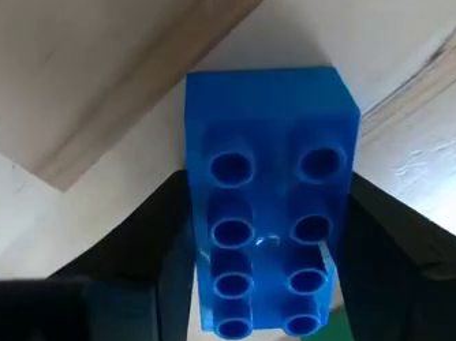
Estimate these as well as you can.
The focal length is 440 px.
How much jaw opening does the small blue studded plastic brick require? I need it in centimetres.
Around 3.0 cm.

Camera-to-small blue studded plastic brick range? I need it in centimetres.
Around 8.2 cm.

